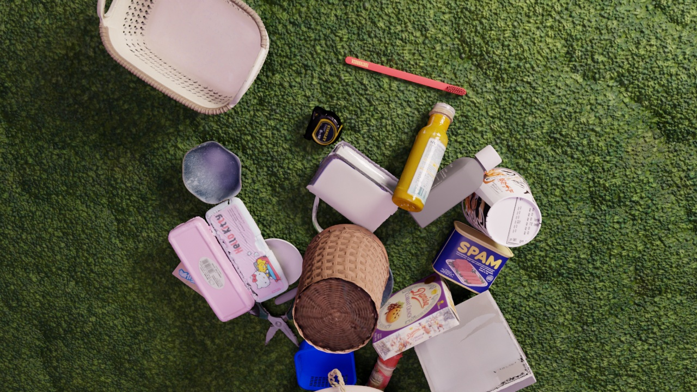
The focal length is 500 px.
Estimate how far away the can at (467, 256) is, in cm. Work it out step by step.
Endpoints: (442, 244), (498, 274)
True span: about 11.3 cm
Span in the image = sqrt((498 - 442)^2 + (274 - 244)^2) = 64 px
Distance from the camera = focal length * true span / span in the image = 500 * 11.3 / 64 = 88.3 cm
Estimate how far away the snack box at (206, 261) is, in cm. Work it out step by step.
Endpoints: (188, 220), (239, 306)
True span: about 19.0 cm
Span in the image = sqrt((239 - 188)^2 + (306 - 220)^2) = 100 px
Distance from the camera = focal length * true span / span in the image = 500 * 19.0 / 100 = 95.0 cm
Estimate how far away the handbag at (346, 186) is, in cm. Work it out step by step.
Endpoints: (307, 186), (396, 186)
True span: about 15.9 cm
Span in the image = 396 - 307 = 89 px
Distance from the camera = focal length * true span / span in the image = 500 * 15.9 / 89 = 89.3 cm
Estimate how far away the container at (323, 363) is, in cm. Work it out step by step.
Endpoints: (294, 365), (355, 365)
True span: about 11.8 cm
Span in the image = 355 - 294 = 61 px
Distance from the camera = focal length * true span / span in the image = 500 * 11.8 / 61 = 96.7 cm
